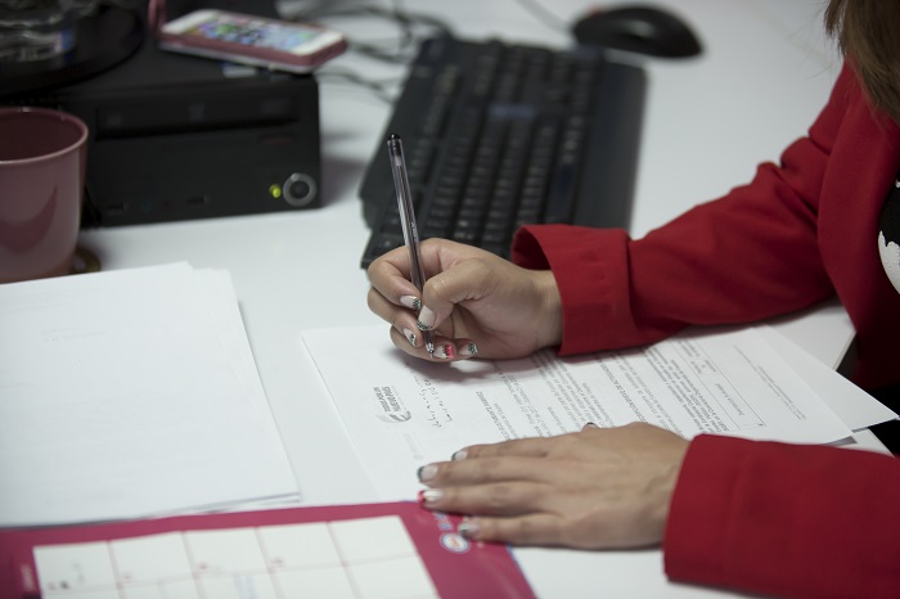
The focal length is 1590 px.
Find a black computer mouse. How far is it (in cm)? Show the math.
Pixel: (638, 31)
Opposite edges: (575, 23), (698, 40)
Size in the image = √((698 - 575)² + (40 - 23)²) = 124 px
Actual size ≈ 10.2 cm
Distance from the camera = focal length × actual size / size in the image = 1590 × 10.2 / 124 = 130.8 cm
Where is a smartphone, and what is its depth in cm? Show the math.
Pixel: (252, 40)
Opposite edges: (160, 30), (345, 49)
Size in the image = √((345 - 160)² + (49 - 30)²) = 186 px
Actual size ≈ 11.9 cm
Distance from the camera = focal length × actual size / size in the image = 1590 × 11.9 / 186 = 101.7 cm
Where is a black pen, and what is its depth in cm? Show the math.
Pixel: (408, 220)
Opposite edges: (392, 135), (431, 354)
Size in the image = √((431 - 392)² + (354 - 135)²) = 222 px
Actual size ≈ 12.0 cm
Distance from the camera = focal length × actual size / size in the image = 1590 × 12.0 / 222 = 85.9 cm
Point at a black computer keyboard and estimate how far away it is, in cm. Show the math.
Pixel: (507, 143)
Opposite edges: (363, 181), (640, 109)
Size in the image = √((640 - 363)² + (181 - 109)²) = 286 px
Actual size ≈ 19.7 cm
Distance from the camera = focal length × actual size / size in the image = 1590 × 19.7 / 286 = 109.5 cm
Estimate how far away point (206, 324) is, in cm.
89.2
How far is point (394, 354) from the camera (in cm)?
89.5
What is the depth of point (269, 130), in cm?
99.9
